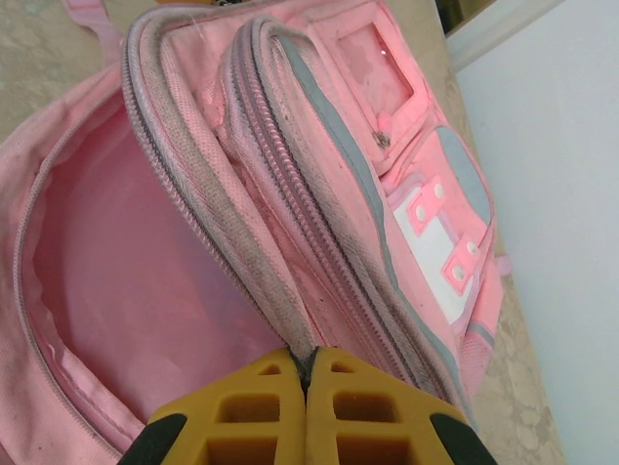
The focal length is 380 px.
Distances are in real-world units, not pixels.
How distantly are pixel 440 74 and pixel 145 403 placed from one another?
1.654ft

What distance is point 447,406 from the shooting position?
66mm

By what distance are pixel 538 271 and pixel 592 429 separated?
0.644 feet

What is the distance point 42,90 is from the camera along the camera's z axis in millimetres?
250

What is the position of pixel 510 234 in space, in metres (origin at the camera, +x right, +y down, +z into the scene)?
(0.273, 0.003, 0.515)

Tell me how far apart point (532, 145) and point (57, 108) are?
50.7cm

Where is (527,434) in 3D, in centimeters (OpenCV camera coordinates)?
(25.2, 23.3, 43.5)

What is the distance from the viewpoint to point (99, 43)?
0.28 metres

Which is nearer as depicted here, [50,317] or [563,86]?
[50,317]

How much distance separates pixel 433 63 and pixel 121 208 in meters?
0.46

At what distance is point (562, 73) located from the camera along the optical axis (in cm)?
44.4

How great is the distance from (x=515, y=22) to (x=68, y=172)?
21.25 inches

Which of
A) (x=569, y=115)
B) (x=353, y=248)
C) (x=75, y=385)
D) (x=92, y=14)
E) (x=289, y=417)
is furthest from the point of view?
(x=569, y=115)

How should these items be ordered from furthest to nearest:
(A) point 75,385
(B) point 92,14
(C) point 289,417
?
(B) point 92,14 > (A) point 75,385 > (C) point 289,417

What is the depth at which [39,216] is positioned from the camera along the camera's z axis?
16.9 cm

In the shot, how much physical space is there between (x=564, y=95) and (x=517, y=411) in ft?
1.23

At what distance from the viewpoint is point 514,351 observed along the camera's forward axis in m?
0.46

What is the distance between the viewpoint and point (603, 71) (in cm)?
41.2

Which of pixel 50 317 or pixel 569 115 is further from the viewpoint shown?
pixel 569 115

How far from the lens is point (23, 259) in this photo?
0.17 metres

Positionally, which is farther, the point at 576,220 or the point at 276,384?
the point at 576,220

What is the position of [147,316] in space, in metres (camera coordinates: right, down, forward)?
(-0.076, 0.039, 0.179)

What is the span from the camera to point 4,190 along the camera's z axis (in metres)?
0.16
